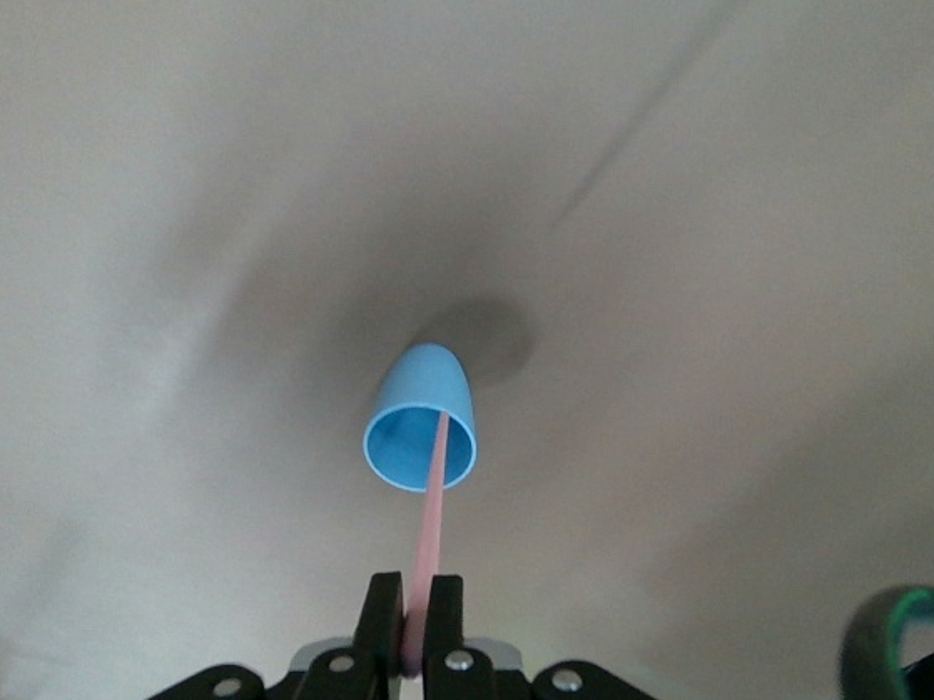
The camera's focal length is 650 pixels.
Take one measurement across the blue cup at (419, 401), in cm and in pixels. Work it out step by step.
Physical span ≈ 11.5 cm
Edge pixels: (419, 344), (419, 492)
Span in the image = 492 − 344 = 148 px
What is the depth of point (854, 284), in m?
0.489
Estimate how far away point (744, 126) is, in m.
0.431
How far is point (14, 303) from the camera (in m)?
0.507
